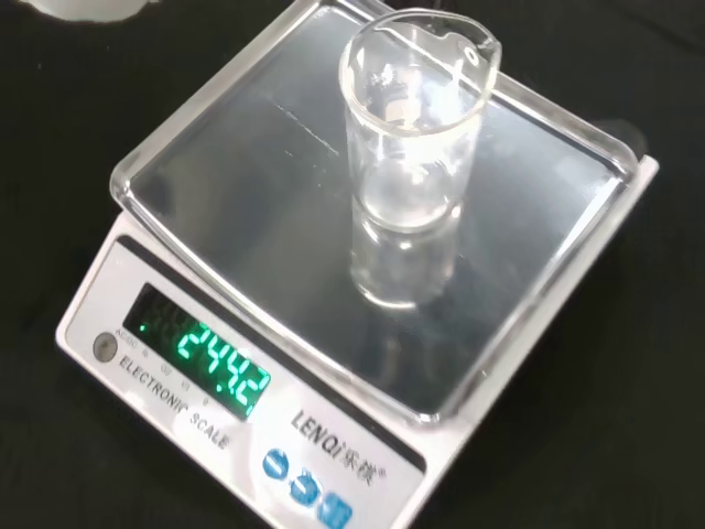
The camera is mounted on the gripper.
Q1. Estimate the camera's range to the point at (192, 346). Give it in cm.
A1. about 31.0cm

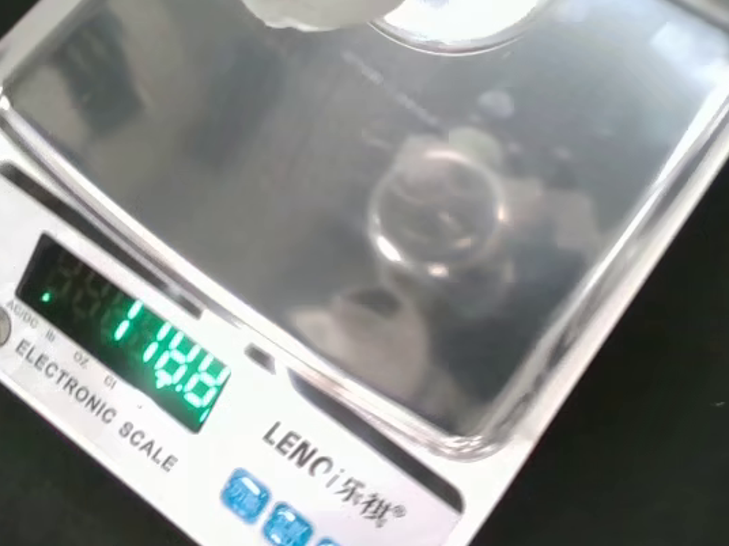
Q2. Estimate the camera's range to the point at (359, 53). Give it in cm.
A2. about 24.9cm

